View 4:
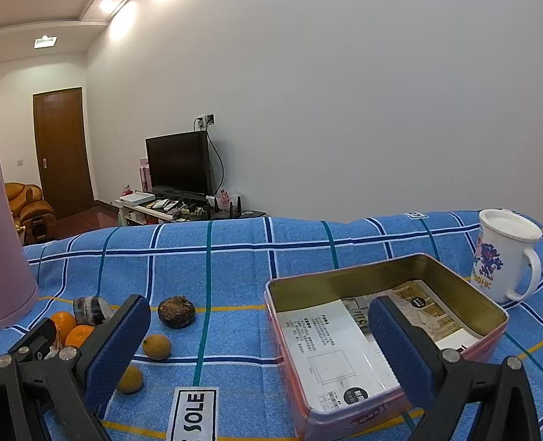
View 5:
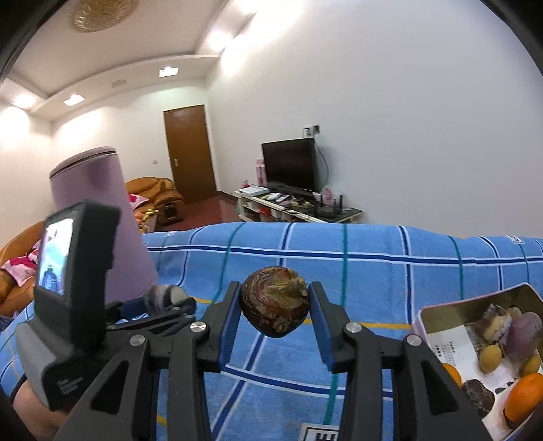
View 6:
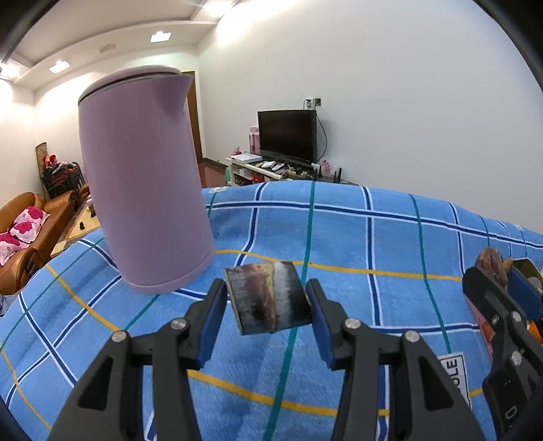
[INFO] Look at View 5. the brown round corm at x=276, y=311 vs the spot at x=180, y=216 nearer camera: brown round corm at x=276, y=311
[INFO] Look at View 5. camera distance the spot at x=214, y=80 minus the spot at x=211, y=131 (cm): -84.9
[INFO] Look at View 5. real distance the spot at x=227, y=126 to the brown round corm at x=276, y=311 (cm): 363.3
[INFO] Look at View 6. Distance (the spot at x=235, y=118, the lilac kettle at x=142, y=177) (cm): 295.9
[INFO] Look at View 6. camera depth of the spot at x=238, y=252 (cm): 26.0
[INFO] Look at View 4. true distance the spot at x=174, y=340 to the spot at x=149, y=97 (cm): 252.0
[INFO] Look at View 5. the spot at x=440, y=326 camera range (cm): 14.4
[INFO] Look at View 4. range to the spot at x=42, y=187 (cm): 296.2
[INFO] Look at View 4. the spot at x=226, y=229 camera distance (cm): 34.8
